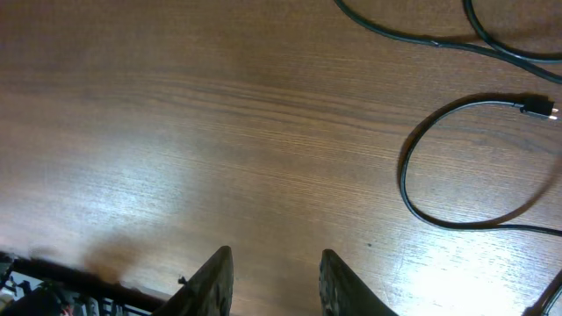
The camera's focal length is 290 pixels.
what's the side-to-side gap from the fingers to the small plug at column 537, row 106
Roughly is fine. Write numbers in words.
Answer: Twenty-three centimetres right
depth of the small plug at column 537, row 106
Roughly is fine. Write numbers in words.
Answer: Twenty-five centimetres
